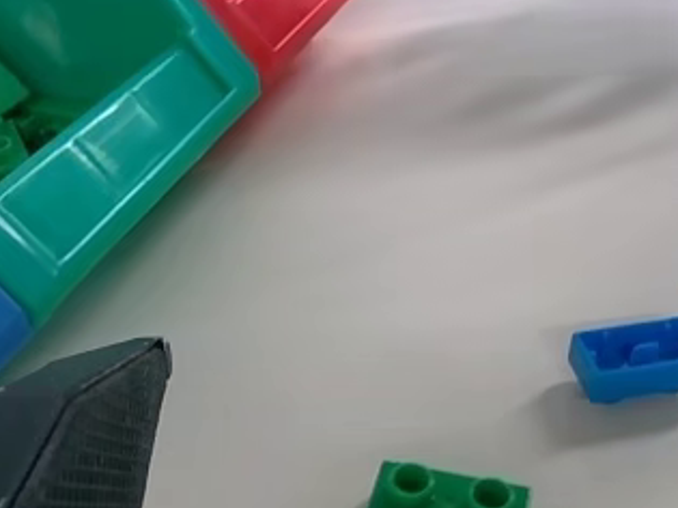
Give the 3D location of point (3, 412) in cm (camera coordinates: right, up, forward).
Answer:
(-3.0, -1.4, 7.6)

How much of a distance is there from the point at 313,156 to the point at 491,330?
4.12 inches

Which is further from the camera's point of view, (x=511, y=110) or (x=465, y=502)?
(x=511, y=110)

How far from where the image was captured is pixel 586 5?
0.391 m

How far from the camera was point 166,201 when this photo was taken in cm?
28.0

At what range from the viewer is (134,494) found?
89 millimetres

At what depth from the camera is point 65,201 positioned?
213 millimetres

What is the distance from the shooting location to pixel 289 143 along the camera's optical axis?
30.6cm

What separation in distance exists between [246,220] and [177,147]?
0.115ft

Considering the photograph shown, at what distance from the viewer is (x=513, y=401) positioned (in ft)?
0.669

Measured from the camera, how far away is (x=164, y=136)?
243mm

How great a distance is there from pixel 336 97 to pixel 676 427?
0.190m

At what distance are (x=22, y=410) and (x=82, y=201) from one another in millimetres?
148

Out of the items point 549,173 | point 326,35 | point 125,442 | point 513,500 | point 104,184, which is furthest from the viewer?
point 326,35

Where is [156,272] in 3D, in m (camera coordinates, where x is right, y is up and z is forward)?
(-0.053, -0.006, 0.251)

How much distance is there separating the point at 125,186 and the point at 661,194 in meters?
0.165

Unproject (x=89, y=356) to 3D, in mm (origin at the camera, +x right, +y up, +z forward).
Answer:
(-27, -11, 93)

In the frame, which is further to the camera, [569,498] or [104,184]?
[104,184]

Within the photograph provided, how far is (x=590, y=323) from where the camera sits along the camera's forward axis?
0.224 m

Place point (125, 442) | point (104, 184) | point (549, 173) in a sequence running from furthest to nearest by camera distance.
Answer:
1. point (549, 173)
2. point (104, 184)
3. point (125, 442)

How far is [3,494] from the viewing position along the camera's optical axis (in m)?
0.064

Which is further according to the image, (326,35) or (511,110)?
(326,35)

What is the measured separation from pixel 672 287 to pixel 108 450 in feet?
0.627
